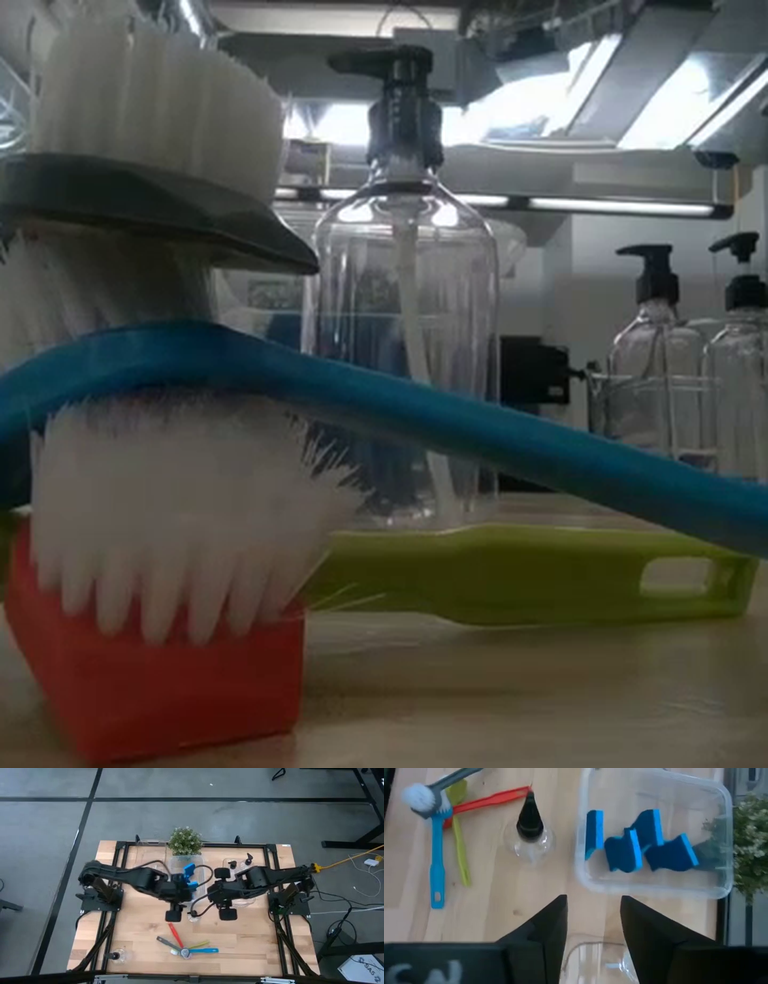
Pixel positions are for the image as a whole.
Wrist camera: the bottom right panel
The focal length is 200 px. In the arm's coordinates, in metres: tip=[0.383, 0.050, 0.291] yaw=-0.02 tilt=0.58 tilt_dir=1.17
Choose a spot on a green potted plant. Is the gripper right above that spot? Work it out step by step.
Green potted plant: pixel (750, 834)
Going straight down, the gripper lands at: (546, 909)
Gap right in the image ≈ 0.289 m
Gap up in the image ≈ 0.113 m
Image right, in the arm's axes = (cos(yaw), sin(yaw)) = (cos(-0.02), sin(-0.02)) = (1.000, -0.020)
Image up, in the arm's axes = (-sin(yaw), cos(yaw)) = (0.020, 1.000)
Move = gap right · image right + gap up · image up = 0.289 · (1.000, -0.020) + 0.113 · (0.020, 1.000) = (0.291, 0.107) m
Goal = tip + move = (0.383, 0.050) + (0.291, 0.107) = (0.674, 0.157) m
Length of the move = √(0.291² + 0.107²) = 0.310 m
Lined up (within 0.02 m)? 0.310 ≥ 0.02, so no
